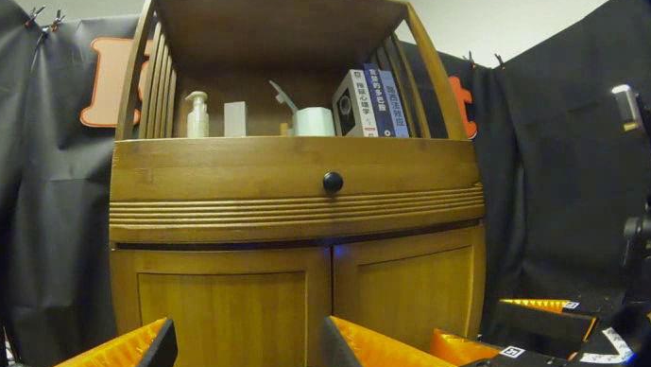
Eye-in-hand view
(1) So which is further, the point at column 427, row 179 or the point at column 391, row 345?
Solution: The point at column 427, row 179.
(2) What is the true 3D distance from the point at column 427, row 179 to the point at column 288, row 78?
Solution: 57.3 cm.
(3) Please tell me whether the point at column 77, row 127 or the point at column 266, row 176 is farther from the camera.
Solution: The point at column 77, row 127.
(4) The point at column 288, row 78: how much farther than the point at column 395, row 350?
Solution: 71.9 cm.
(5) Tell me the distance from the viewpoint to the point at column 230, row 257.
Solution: 34.0 cm.
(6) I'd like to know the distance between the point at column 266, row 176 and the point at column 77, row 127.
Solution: 63.0 cm.
